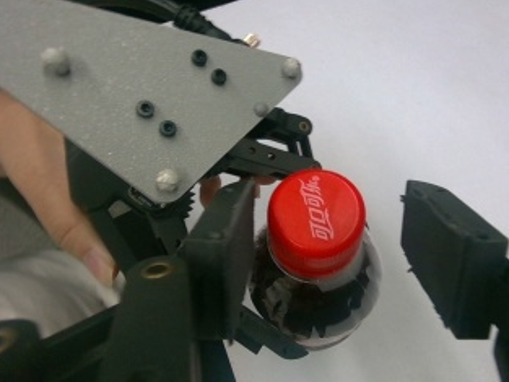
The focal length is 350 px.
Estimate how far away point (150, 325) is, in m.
0.065
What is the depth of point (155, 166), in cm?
7.5
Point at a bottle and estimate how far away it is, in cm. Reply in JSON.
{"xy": [317, 269], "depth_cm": 9.4}
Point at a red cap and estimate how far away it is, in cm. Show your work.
Pixel: (316, 225)
Edge pixels: (317, 169), (317, 277)
Span in pixels = 277 - 169 = 108 px
Actual span ~ 2.9 cm
Distance = focal length * actual span / span in pixels = 350 * 2.9 / 108 = 9.4 cm
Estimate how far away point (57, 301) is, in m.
0.292
